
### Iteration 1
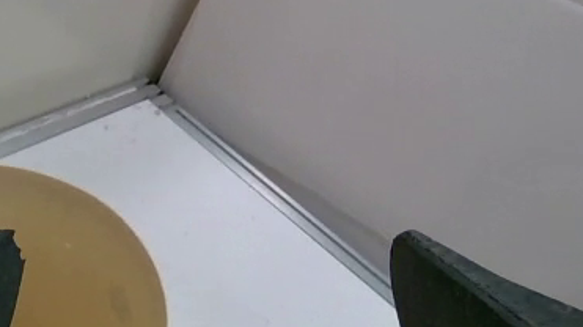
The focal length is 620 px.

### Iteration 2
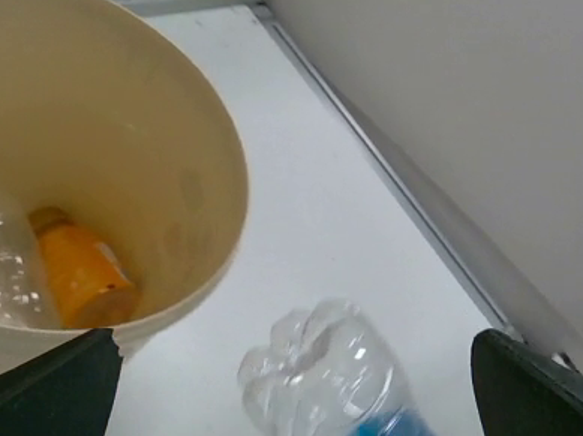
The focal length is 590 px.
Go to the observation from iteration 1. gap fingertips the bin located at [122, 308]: 34.0 centimeters
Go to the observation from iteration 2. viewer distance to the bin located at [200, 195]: 40.9 centimeters
